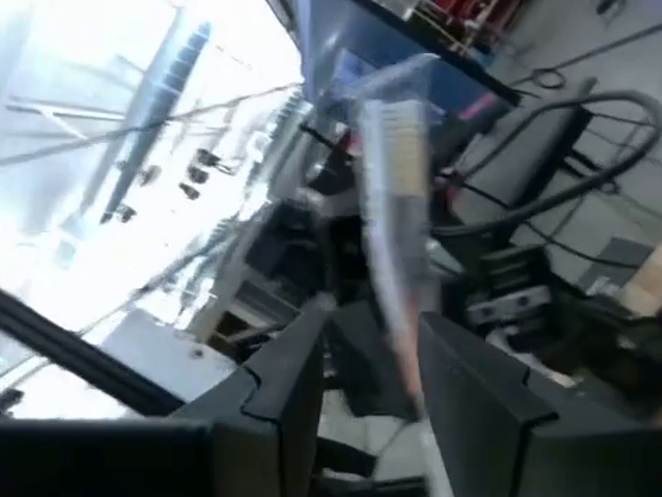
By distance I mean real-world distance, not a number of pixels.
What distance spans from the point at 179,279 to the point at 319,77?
3.87m

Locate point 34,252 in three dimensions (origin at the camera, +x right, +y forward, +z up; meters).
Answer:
(-2.362, 3.580, -0.033)

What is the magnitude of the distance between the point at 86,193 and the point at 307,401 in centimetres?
417.3

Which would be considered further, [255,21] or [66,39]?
[255,21]

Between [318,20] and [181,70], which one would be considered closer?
[318,20]

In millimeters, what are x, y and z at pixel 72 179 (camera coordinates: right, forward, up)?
(-2043, 3558, 542)

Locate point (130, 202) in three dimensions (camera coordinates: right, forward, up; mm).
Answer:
(-1724, 3899, 398)

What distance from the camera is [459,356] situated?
3.14 inches

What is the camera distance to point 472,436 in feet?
0.25

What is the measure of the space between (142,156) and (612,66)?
3.70 meters

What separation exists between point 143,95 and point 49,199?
1.08 m

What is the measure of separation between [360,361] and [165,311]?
15.279 ft

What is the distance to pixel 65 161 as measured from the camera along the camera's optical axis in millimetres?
3385

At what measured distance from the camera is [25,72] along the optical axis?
2.66m

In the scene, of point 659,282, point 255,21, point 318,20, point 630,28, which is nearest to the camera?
point 659,282

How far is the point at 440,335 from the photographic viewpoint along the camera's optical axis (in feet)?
0.30

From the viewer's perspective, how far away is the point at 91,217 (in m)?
3.62

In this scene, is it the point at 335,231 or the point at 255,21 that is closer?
the point at 335,231

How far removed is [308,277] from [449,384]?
0.767 feet

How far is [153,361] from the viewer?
4.17 meters

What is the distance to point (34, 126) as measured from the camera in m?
2.96

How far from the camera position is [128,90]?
3.65 meters

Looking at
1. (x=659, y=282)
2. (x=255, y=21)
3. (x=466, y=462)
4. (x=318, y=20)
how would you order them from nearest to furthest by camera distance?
(x=466, y=462), (x=659, y=282), (x=318, y=20), (x=255, y=21)
